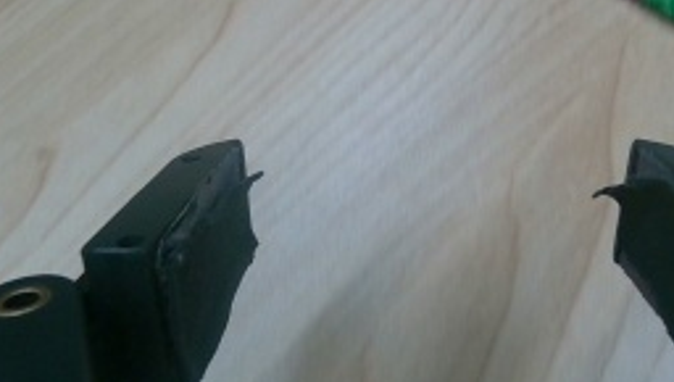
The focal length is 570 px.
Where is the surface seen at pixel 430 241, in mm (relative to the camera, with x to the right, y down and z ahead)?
(22, 12, 134)

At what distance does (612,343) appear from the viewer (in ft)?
0.395

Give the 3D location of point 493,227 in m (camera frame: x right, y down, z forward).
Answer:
(0.038, 0.009, 0.134)

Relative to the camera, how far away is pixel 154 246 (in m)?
0.074

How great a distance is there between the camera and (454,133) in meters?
0.146

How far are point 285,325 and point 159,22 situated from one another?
98 mm

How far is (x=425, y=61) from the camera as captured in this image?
0.156 metres

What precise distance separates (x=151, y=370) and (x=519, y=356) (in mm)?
78

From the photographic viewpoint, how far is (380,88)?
0.504 ft

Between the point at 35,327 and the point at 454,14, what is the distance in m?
0.135

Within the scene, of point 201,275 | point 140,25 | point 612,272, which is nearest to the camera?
point 201,275

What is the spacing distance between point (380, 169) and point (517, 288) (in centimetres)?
4.4

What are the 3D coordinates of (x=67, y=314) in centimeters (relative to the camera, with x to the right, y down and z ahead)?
(-3.2, 1.5, 7.0)

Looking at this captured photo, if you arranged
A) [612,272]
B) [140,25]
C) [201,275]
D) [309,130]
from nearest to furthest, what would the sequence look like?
1. [201,275]
2. [612,272]
3. [309,130]
4. [140,25]

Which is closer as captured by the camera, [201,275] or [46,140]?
[201,275]

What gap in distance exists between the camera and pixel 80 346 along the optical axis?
0.066 meters

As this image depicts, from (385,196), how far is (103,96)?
8.2cm

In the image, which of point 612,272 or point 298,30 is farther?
point 298,30

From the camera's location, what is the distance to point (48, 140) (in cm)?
15.5

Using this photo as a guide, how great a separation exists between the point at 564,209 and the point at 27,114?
0.141 meters

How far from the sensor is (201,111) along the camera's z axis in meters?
0.155

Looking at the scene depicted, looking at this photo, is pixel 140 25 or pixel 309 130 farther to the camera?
pixel 140 25

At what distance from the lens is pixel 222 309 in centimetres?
9.1
